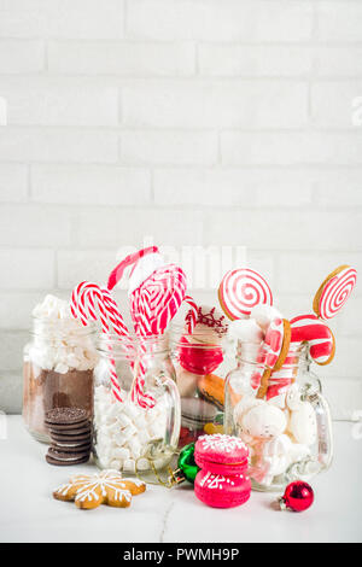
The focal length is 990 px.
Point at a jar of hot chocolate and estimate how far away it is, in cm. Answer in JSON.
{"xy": [57, 366], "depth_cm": 102.3}
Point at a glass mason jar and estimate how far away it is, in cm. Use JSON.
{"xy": [279, 418], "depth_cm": 90.7}
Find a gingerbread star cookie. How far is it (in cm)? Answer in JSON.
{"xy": [99, 490], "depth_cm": 90.2}
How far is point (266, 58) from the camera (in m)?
1.119
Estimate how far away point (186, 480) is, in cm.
95.1
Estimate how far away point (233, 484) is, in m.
0.892
